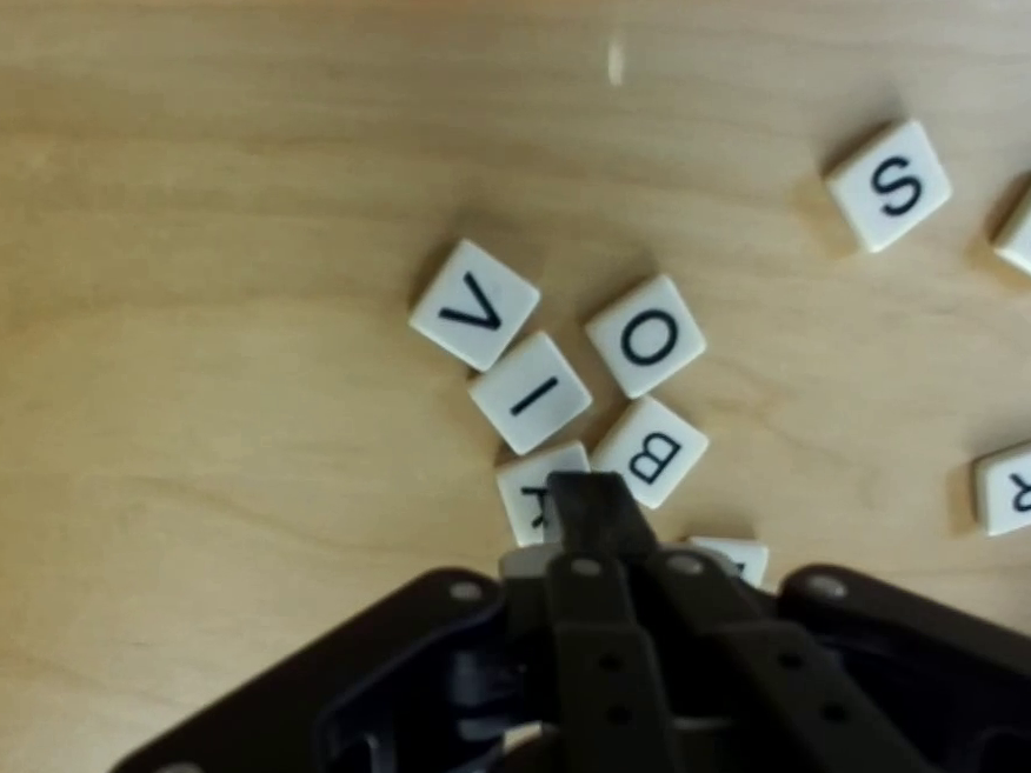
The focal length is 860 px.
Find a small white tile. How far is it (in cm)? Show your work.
Pixel: (886, 185)
Edges: (845, 218), (935, 151)
Apparent span = √((935 - 845)² + (218 - 151)²) = 112 px
Actual span ≈ 2.0 cm
Distance = focal length × actual span / apparent span = 860 × 2.0 / 112 = 15.4 cm
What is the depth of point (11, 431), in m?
0.158
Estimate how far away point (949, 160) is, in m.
0.168
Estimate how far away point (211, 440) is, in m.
0.164
